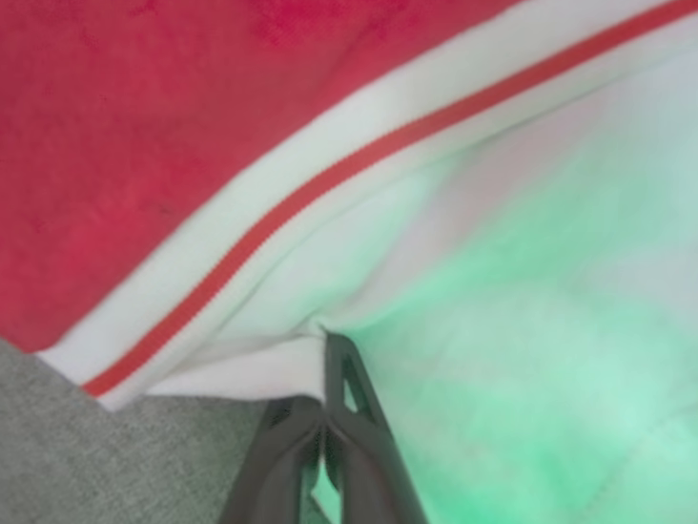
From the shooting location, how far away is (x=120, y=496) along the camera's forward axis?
10.3 cm

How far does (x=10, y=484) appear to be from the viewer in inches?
3.97

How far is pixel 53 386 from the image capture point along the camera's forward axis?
0.10m

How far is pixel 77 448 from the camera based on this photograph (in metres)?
0.10

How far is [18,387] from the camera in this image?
9.9cm
